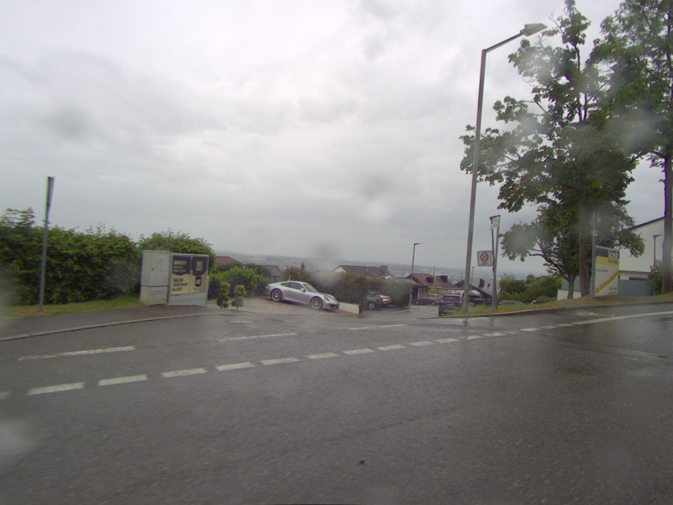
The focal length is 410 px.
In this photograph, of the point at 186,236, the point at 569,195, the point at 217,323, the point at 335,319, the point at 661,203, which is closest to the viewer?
the point at 217,323

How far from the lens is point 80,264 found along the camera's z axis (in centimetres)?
1178

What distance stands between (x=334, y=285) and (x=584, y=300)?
48.7ft

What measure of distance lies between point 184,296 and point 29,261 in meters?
4.21

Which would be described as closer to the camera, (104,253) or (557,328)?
(557,328)

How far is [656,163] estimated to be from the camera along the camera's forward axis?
2045cm

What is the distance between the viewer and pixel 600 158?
16.9 meters

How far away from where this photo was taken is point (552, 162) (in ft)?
53.2

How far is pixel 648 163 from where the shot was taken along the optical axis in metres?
20.7

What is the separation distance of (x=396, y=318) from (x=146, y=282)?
6.96 m

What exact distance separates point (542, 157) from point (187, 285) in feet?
45.7

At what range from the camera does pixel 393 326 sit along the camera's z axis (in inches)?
338

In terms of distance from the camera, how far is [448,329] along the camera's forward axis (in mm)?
8602

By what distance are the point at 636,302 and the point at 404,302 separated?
26.5m

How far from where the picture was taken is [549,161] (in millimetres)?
16169

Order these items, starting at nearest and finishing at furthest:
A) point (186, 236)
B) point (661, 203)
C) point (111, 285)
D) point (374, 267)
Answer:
point (111, 285) < point (186, 236) < point (661, 203) < point (374, 267)

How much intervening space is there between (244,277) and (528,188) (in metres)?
14.9

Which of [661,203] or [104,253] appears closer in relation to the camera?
[104,253]

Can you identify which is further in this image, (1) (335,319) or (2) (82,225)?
(2) (82,225)

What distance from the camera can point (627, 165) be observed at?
18375 mm

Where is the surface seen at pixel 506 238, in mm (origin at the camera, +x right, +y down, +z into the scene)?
(13239, -1027, 33058)

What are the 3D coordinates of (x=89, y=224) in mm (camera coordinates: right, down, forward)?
(-7495, -818, 12212)

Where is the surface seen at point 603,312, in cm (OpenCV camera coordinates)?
(736, 160, 1179)
